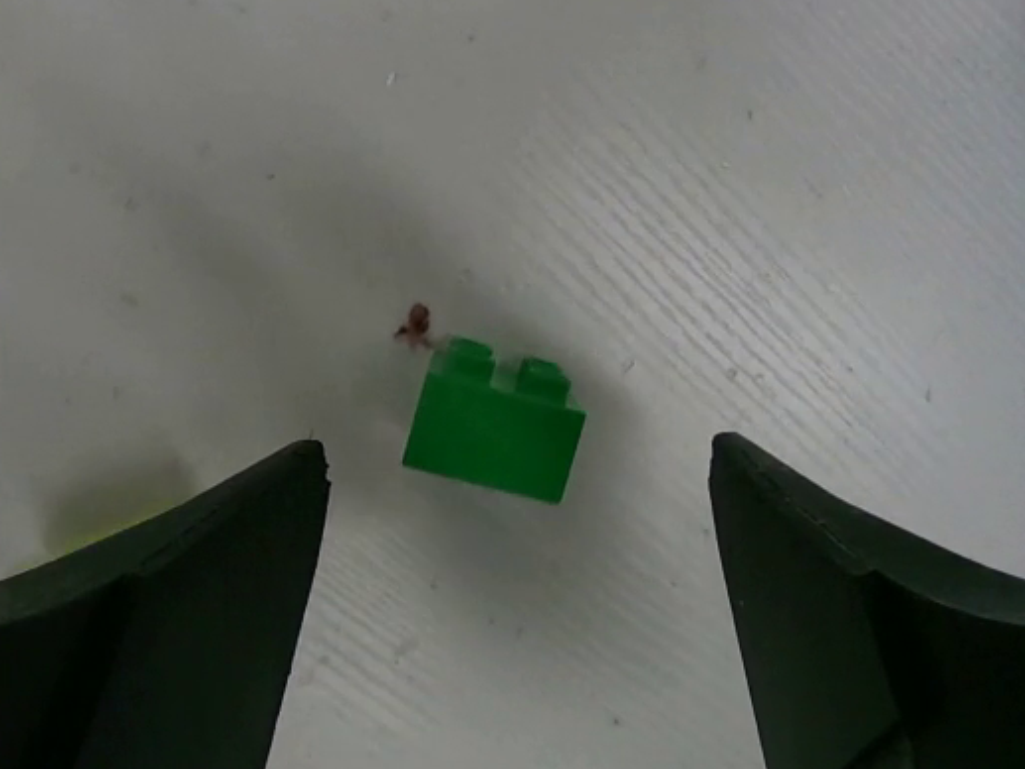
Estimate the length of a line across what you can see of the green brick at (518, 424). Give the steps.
Real size ≈ 3.1 cm
Edges: (421, 398), (578, 441)
Size in pixels = sqrt((578 - 421)^2 + (441 - 398)^2) = 163 px
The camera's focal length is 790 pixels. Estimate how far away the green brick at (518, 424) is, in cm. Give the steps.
Distance from the camera = focal length * real size / size in pixels = 790 * 3.1 / 163 = 15.0 cm
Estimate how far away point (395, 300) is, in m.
0.174
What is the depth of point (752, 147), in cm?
17.7
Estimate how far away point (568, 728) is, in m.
0.193
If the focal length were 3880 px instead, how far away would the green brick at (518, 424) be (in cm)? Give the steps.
Distance from the camera = focal length * real size / size in pixels = 3880 * 3.1 / 163 = 73.8 cm
